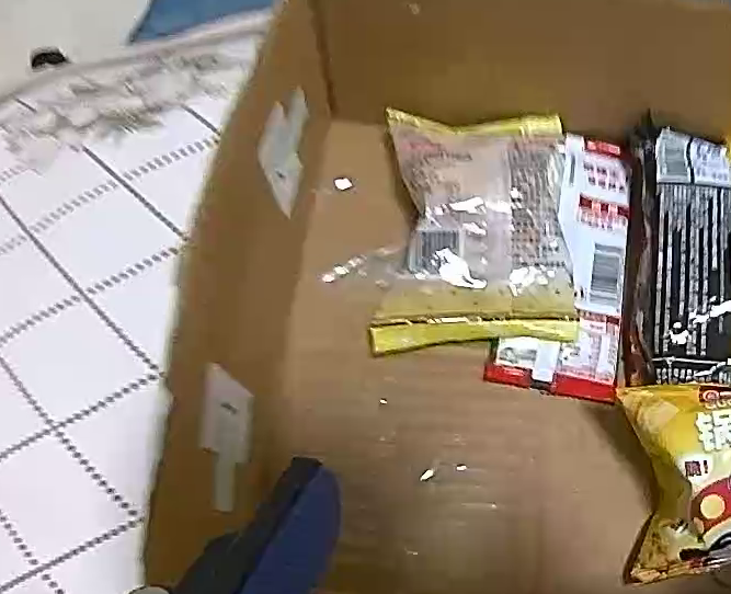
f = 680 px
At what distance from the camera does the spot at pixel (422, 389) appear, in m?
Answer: Close to 0.298 m.
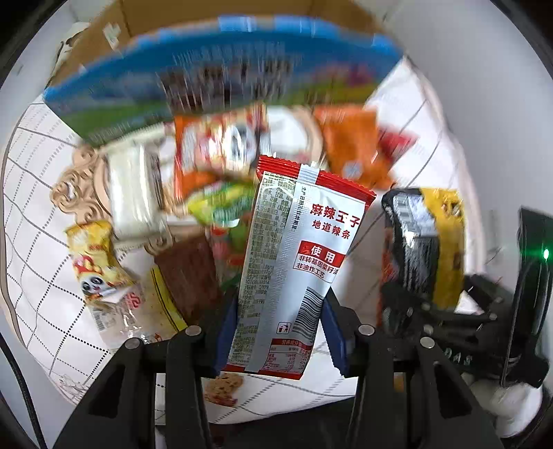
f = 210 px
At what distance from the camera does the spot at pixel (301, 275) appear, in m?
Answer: Close to 0.106 m.
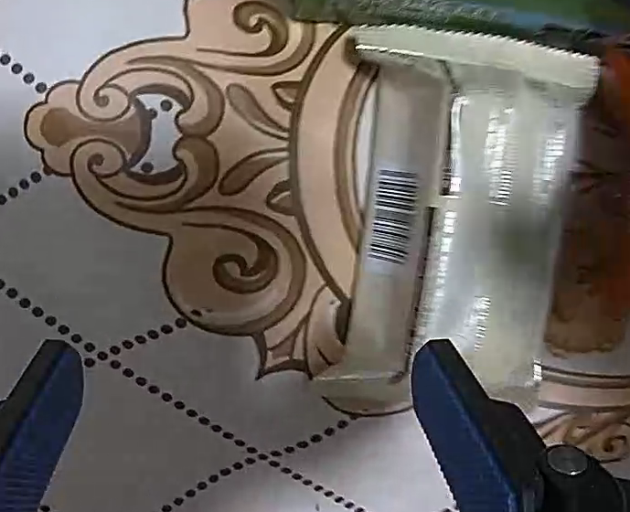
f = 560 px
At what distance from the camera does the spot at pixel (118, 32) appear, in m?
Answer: Close to 0.141 m.
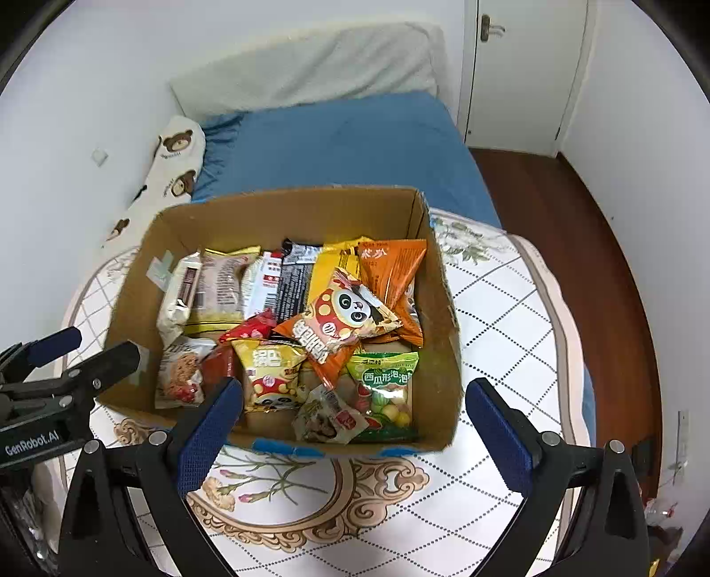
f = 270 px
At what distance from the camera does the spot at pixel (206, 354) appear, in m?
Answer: Close to 0.276 m.
